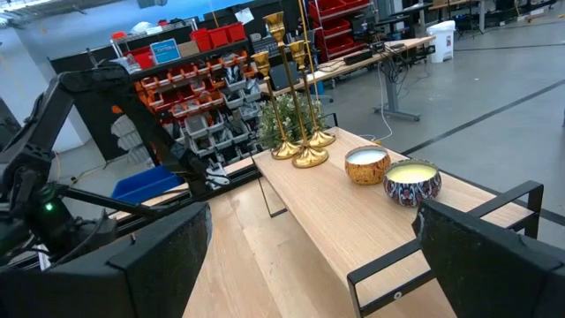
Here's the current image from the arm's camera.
the surface at (230, 261) depth:
557 mm
the surface at (513, 79) observed depth:
3324 mm
the surface at (372, 230) camera depth:
312 mm
sensor-to-surface at (49, 225) distance:
486 mm
farther from camera (the surface at (419, 291) vs the surface at (446, 34)):
The surface at (446, 34)
depth at the surface at (50, 56):
4662 mm
